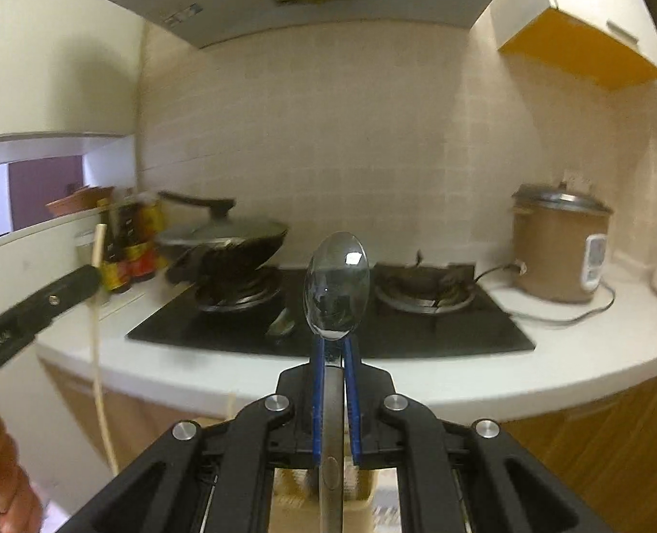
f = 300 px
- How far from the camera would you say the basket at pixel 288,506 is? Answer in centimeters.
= 16.9
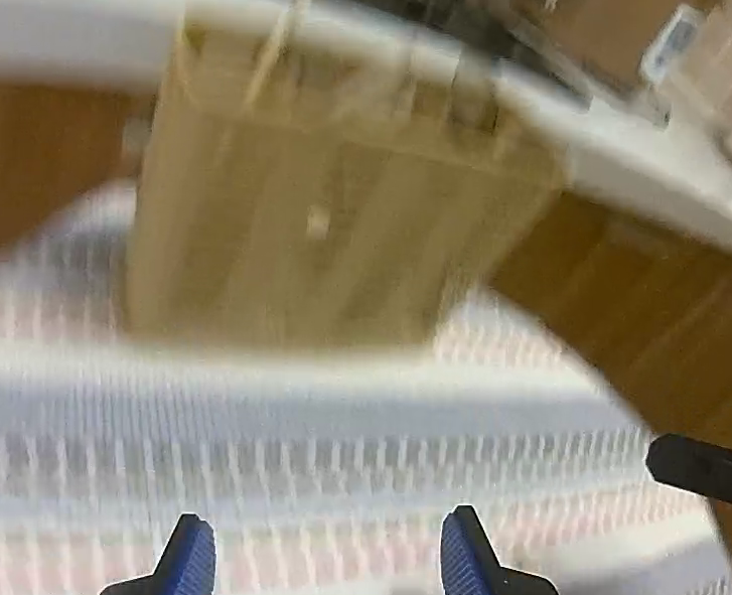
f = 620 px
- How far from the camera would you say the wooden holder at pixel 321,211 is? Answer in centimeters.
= 25.2
